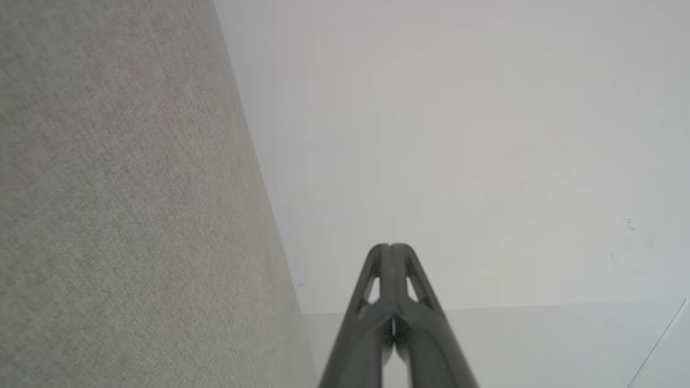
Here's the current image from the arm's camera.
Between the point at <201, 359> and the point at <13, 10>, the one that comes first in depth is the point at <13, 10>.
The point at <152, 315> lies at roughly 0.228 m from the camera.
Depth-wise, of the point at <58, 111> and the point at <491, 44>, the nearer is the point at <58, 111>.
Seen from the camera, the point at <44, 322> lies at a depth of 0.162 m.
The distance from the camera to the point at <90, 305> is 0.184 m.
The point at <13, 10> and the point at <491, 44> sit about 0.451 m from each other.
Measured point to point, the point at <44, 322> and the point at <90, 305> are 0.023 m apart.
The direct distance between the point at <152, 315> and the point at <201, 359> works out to 0.071 m.
